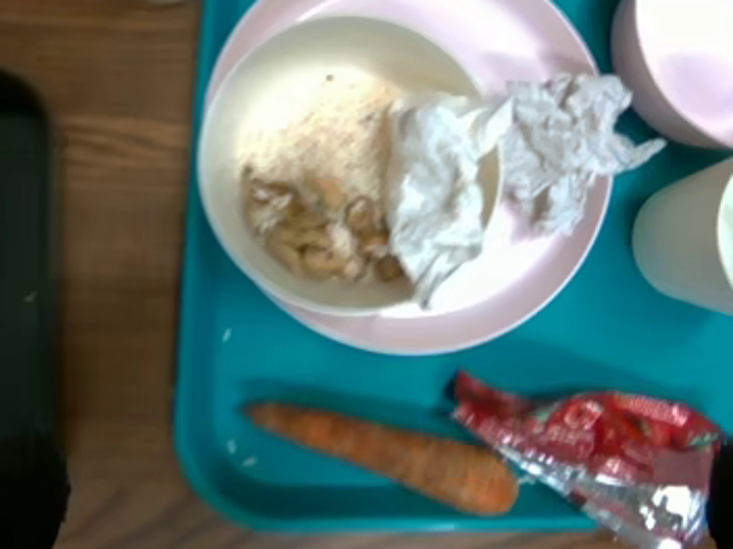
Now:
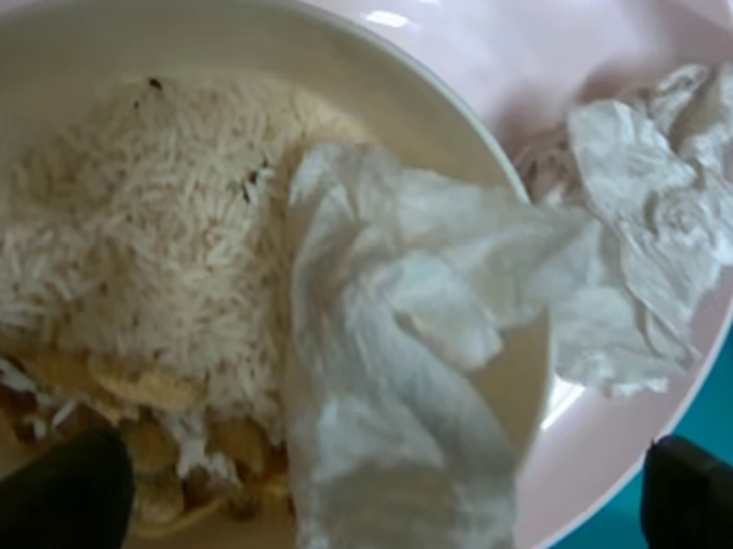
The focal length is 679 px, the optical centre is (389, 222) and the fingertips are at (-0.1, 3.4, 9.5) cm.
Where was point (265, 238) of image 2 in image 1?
[377, 137]
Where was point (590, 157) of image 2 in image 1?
[517, 100]
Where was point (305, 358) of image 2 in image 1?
[398, 151]
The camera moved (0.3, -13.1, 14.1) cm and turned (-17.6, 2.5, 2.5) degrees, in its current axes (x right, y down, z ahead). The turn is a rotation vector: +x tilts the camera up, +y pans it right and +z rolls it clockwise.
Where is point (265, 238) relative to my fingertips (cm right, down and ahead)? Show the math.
Same point in image 1: (377, 137)
Lens distortion: small
Corrected for the turn = (377, 137) rotated by (17.6, -2.5, -2.5) degrees = (336, -90)
Disparity in y = -90 - 238 = -328 px
Pixels from centre = -90 - 222 = -312 px
Depth = (focal length · move down - pixels from centre · move ahead) / disparity = (679 · (-13.1) - (-312) · 14.1) / (-328) = (-8894.9 - (-4399.2)) / (-328) = -4495.7 / (-328) = 13.7 cm
Right of the camera = (x - centre x) · depth / focal length = (265 - 389) · 13.7 / 679 = -2.5 cm
Down from the camera = (y - centre y) · depth / focal length = (238 - 222) · 13.7 / 679 = 0.3 cm
From the fingertips = (right, down, depth) - fingertips = (-2.5, 0.3, 13.7) - (-0.1, 3.4, 9.5) = (-2.4, -3.1, 4.2) cm
Between the fingers? no
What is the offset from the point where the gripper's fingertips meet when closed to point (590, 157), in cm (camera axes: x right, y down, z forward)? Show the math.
Same point in image 1: (517, 100)
Lens distortion: small
Corrected for the turn = (517, 100) rotated by (17.6, -2.5, -2.5) degrees = (488, -140)
Disparity in y = -140 - 157 = -297 px
Pixels from centre = -140 - 222 = -362 px
Depth = (focal length · move down - pixels from centre · move ahead) / disparity = (679 · (-13.1) - (-362) · 14.1) / (-297) = (-8894.9 - (-5104.2)) / (-297) = -3790.7 / (-297) = 12.8 cm
Right of the camera = (x - centre x) · depth / focal length = (590 - 389) · 12.8 / 679 = 3.8 cm
Down from the camera = (y - centre y) · depth / focal length = (157 - 222) · 12.8 / 679 = -1.2 cm
From the fingertips = (right, down, depth) - fingertips = (3.8, -1.2, 12.8) - (-0.1, 3.4, 9.5) = (3.9, -4.6, 3.3) cm
Between the fingers? no
